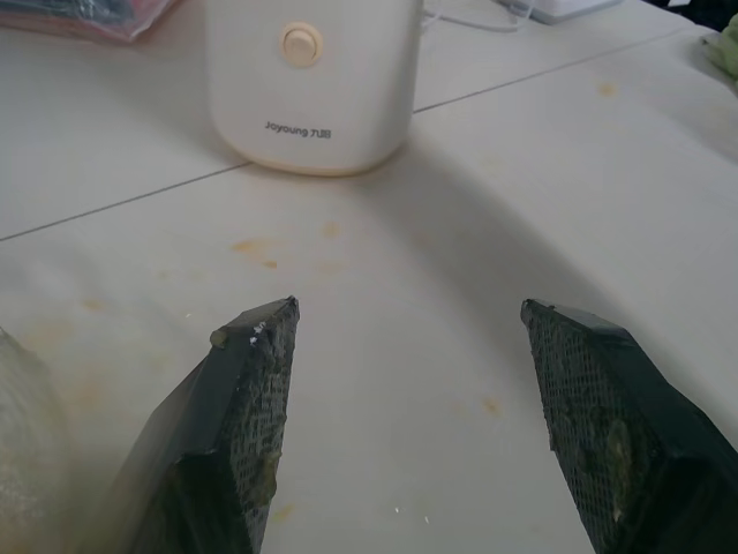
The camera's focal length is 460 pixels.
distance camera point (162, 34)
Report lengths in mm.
Roughly 394 mm from the viewpoint.
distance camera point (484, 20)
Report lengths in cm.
Depth: 49.3 cm.
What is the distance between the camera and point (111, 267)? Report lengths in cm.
Roughly 22.3 cm.
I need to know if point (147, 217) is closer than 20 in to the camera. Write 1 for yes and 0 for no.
1
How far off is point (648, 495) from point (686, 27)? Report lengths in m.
I'd say 0.715 m.
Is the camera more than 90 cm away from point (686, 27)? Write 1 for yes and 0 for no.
0
